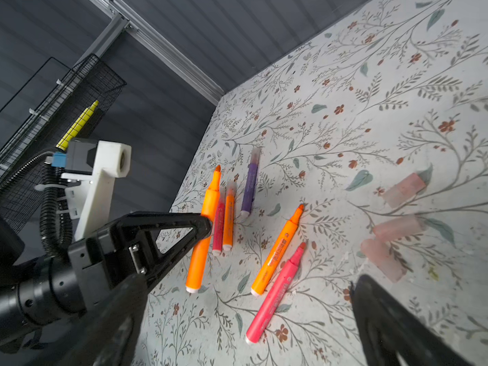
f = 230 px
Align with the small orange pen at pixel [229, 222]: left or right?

left

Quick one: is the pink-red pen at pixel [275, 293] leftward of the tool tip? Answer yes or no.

no

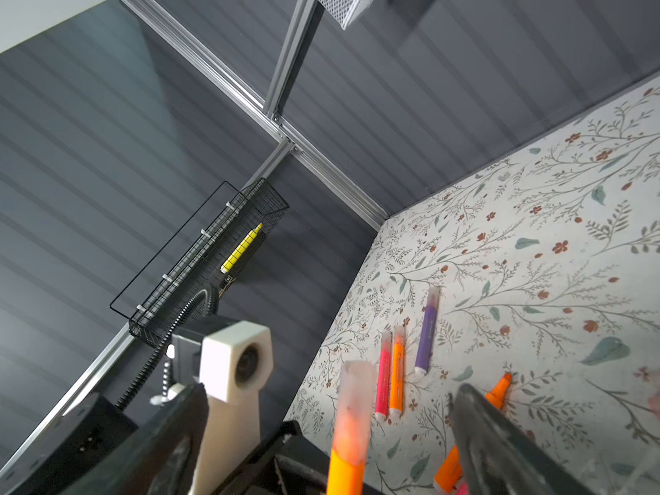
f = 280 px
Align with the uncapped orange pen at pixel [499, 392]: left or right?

right

